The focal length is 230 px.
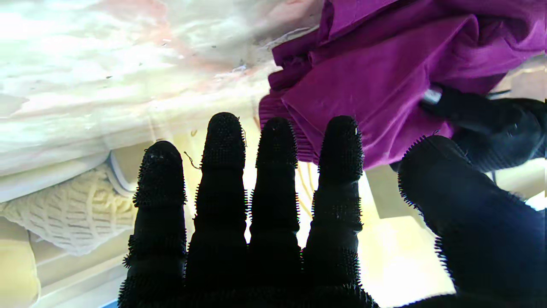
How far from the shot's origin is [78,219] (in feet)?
1.573

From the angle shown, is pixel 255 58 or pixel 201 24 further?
pixel 255 58

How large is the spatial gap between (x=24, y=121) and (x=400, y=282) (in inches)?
40.40

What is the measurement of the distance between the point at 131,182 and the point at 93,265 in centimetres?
17.7

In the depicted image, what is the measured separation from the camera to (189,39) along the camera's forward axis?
0.444 feet

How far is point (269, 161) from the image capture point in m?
0.105

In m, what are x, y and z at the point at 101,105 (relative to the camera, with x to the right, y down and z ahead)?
(-0.149, -0.045, 0.205)

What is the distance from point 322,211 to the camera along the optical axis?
101 millimetres

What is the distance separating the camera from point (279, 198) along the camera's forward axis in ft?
0.321

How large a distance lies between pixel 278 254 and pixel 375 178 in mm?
390

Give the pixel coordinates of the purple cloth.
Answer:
(385,69)

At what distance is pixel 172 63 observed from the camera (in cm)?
16.2

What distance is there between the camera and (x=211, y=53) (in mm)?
161

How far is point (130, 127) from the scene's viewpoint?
324mm

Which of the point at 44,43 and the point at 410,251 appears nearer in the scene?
the point at 44,43

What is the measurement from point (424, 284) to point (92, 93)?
1116mm

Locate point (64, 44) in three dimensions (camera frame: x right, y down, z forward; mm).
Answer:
(-96, -52, 107)

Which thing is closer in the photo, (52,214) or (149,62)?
(149,62)
